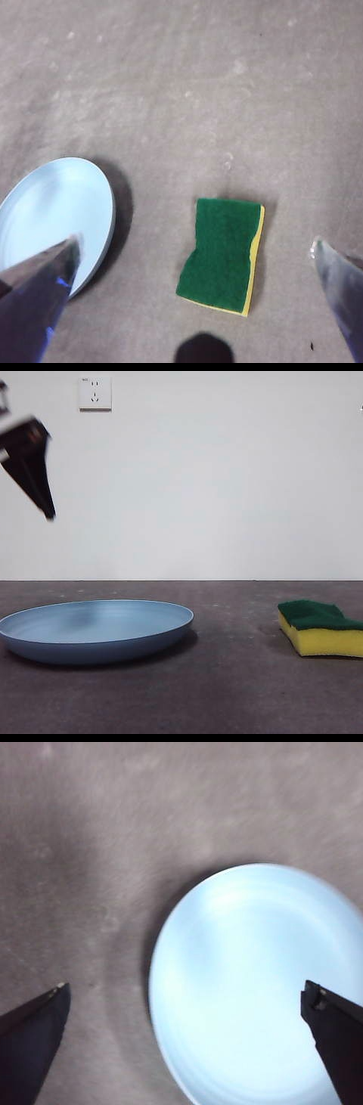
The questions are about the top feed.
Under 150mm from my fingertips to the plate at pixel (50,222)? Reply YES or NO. NO
